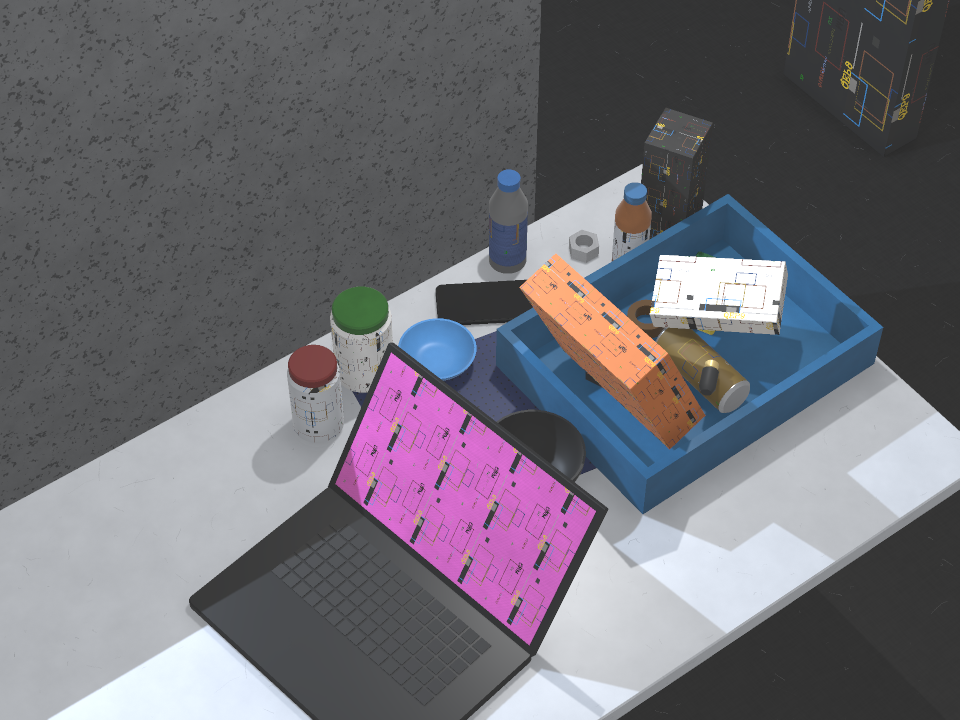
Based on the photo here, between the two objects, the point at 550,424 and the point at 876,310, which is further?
the point at 876,310

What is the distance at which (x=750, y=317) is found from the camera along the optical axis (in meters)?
2.506

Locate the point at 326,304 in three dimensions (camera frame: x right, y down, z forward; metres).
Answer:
(-0.242, -0.087, 3.099)

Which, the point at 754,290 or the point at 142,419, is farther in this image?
the point at 142,419

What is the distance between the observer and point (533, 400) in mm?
2554

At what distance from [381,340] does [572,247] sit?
0.352 metres

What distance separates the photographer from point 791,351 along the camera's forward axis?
2.610m

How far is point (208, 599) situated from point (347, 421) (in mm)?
318

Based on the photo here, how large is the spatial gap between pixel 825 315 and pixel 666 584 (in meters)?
0.467

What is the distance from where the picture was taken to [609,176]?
383.4cm

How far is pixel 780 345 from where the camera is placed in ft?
8.584

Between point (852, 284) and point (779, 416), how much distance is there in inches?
47.25

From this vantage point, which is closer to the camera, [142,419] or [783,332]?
[783,332]

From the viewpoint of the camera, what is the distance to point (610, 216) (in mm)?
2770

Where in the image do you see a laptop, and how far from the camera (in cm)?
[409, 562], 239.0 cm

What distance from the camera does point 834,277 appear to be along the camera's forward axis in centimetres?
366.8

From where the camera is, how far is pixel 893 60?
369.6 cm

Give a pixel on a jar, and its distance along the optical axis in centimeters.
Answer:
(360, 335), 247.9 centimeters

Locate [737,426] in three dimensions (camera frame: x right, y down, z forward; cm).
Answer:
(32.2, 8.3, 245.6)
